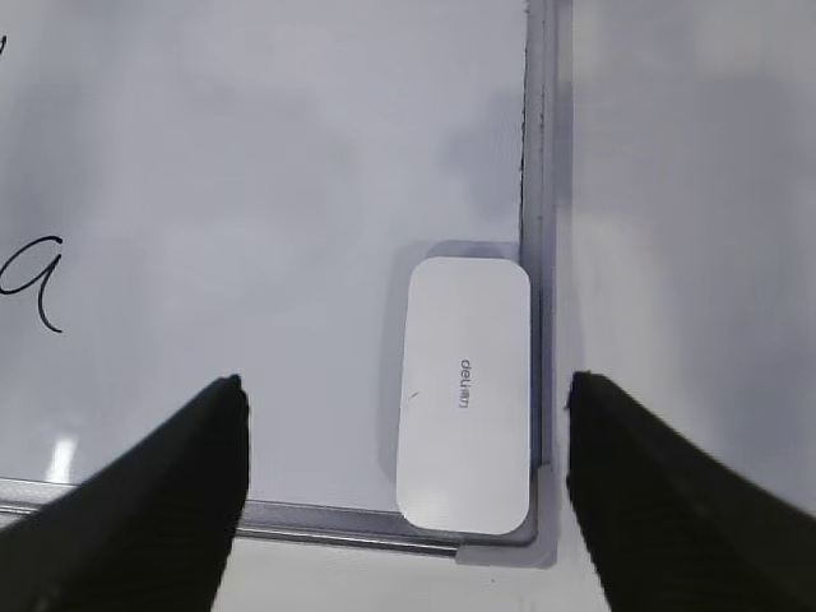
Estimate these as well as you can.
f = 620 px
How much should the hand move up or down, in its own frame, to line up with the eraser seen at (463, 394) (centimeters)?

down 10.1

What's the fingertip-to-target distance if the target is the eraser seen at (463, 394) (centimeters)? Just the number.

18.6

